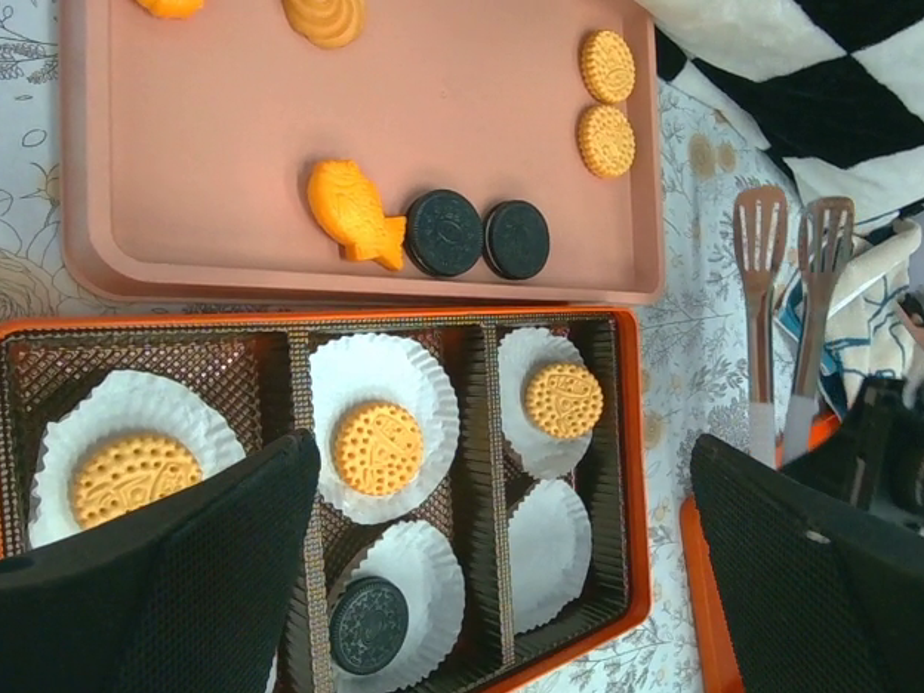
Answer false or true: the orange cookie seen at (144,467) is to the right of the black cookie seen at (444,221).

false

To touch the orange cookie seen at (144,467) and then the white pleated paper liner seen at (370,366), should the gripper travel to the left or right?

right

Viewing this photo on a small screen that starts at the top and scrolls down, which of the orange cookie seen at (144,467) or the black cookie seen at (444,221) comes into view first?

the black cookie

